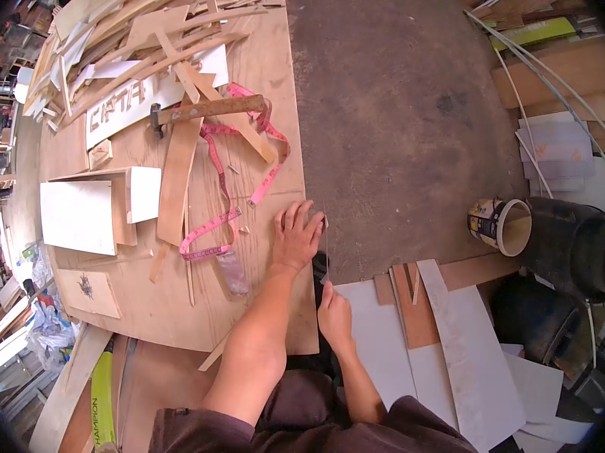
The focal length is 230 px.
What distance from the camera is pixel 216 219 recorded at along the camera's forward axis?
0.511 m

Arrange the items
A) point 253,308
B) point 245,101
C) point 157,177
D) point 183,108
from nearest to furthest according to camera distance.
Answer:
1. point 253,308
2. point 245,101
3. point 183,108
4. point 157,177

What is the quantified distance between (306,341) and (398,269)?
924 millimetres

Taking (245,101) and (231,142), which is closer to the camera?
(245,101)

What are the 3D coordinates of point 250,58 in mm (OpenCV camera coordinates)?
(-123, -399, 437)

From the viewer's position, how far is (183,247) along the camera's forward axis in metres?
0.496

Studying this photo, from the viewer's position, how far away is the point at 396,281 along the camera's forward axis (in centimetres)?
122.8

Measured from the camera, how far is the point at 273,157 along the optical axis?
1.555ft

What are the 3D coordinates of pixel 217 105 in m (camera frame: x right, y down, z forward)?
(-0.162, -0.231, 0.378)

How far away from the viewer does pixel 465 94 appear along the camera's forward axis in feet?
3.593

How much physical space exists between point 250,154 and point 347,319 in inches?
16.17

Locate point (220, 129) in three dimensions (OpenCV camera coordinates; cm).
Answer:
(-18.7, -22.0, 47.3)

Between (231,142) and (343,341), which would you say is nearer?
(343,341)

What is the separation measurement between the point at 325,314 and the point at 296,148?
0.351m

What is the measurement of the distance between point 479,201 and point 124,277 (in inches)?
70.62

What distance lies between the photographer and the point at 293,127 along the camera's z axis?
0.471 meters

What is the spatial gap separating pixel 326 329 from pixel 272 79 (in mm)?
550

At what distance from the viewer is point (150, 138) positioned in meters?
0.475

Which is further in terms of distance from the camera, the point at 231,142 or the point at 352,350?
the point at 231,142

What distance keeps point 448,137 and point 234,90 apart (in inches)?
52.01

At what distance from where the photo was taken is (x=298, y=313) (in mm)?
549

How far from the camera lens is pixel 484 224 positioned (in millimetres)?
1049

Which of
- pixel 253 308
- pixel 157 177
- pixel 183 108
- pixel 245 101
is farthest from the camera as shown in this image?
pixel 157 177
